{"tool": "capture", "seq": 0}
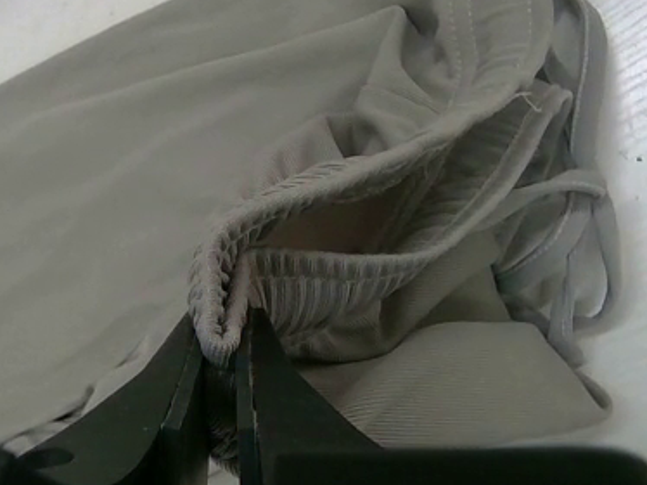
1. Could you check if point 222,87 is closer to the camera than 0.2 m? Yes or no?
No
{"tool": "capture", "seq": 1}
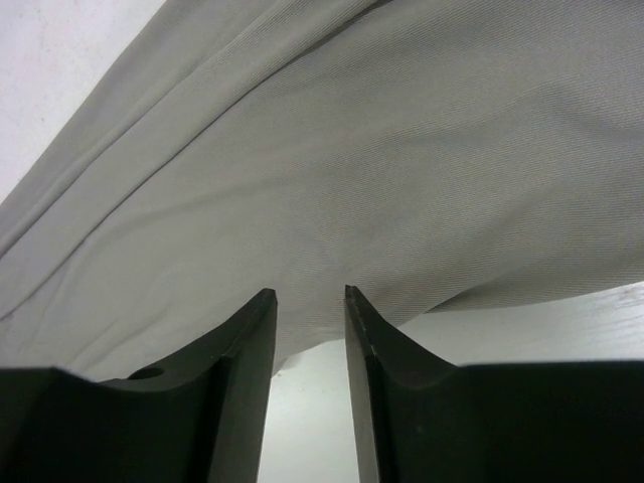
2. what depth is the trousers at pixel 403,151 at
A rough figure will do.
Depth: 0.20 m.
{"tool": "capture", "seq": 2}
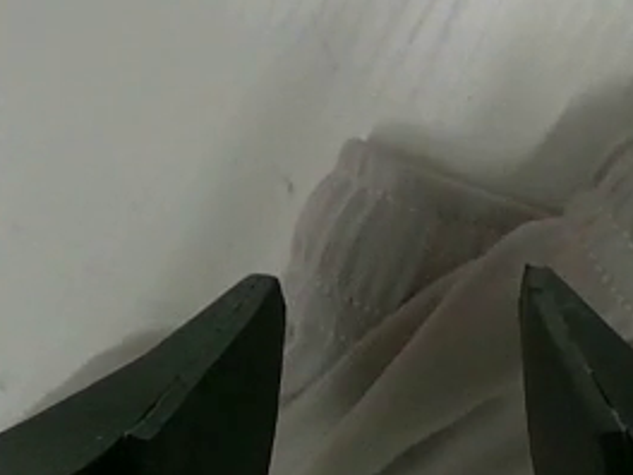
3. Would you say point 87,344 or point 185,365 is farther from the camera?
Point 87,344 is further away.
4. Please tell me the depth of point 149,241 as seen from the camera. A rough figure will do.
About 0.22 m.
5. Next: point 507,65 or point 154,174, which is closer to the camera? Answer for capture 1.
That would be point 507,65.
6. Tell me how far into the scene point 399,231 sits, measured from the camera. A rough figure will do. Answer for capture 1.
0.21 m.
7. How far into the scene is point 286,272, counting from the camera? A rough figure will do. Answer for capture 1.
0.26 m or so.
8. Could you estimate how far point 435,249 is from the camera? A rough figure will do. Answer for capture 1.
0.21 m.
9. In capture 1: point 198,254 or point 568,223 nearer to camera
Point 568,223 is closer.
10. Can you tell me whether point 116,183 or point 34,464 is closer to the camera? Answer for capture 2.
Point 34,464 is nearer.
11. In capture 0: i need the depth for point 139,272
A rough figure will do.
About 0.35 m from the camera.
